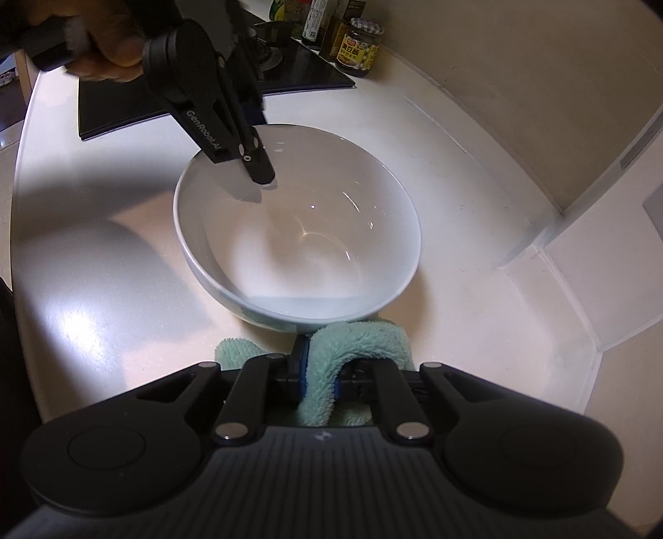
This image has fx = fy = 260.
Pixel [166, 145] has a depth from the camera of 0.21 metres.
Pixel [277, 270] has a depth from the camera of 0.17 metres.
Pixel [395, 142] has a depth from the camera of 0.35 metres.
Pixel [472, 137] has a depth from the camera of 0.37 metres.
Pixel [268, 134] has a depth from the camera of 0.17 metres.
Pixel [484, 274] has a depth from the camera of 0.26 metres.
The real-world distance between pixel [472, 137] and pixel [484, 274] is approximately 0.27 metres.
